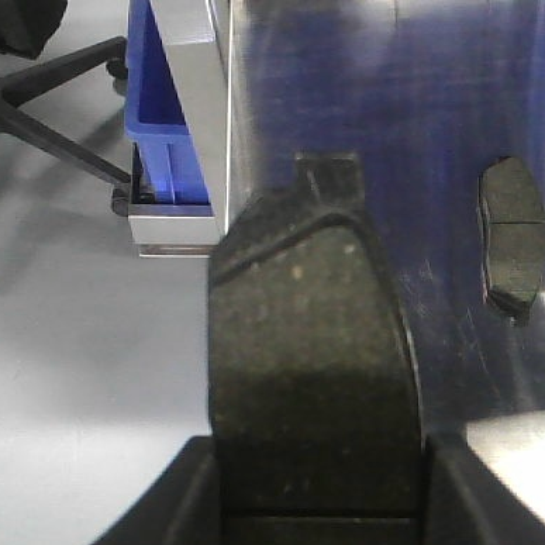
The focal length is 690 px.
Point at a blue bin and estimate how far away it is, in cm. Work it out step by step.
Location: (155, 123)
Endpoints: (128, 35), (179, 202)
Size in the image = √((179 − 128)² + (202 − 35)²) = 175 px
True size ≈ 21.4 cm
Distance from the camera = focal length × true size ÷ size in the image = 690 × 21.4 ÷ 175 = 84.4 cm
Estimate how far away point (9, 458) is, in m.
1.162
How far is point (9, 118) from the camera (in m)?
1.253
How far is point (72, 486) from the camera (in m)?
1.139
